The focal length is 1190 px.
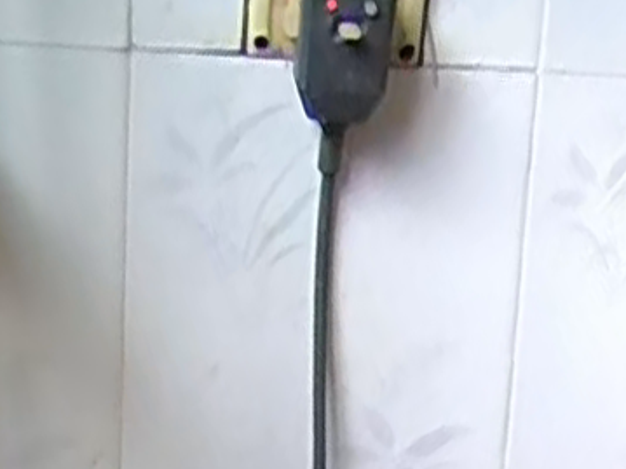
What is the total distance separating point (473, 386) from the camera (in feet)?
2.008

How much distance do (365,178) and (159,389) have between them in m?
0.145

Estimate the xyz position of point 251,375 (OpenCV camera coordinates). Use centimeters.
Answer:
(-3.0, 7.0, 59.0)

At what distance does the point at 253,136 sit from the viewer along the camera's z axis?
562 millimetres

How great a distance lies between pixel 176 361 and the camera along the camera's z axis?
0.580 m

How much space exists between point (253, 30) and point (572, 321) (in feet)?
0.720

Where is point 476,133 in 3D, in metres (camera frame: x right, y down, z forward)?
(0.081, -0.050, 0.580)

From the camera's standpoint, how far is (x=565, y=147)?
1.943 ft

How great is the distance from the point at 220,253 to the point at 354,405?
0.103 meters

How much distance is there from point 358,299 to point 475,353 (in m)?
0.074

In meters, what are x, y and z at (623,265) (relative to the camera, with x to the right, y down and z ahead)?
(0.161, 0.016, 0.606)

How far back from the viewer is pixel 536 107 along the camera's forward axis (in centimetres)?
58.9

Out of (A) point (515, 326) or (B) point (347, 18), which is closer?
(B) point (347, 18)

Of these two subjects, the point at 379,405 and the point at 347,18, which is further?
the point at 379,405

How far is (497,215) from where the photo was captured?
0.590m

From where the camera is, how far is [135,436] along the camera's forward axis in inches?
23.22

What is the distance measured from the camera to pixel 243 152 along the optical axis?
1.847 ft

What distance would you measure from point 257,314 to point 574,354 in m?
0.168

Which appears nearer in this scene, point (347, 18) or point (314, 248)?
point (347, 18)

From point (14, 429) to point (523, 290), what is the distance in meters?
0.259

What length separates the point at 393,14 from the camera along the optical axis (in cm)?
54.1
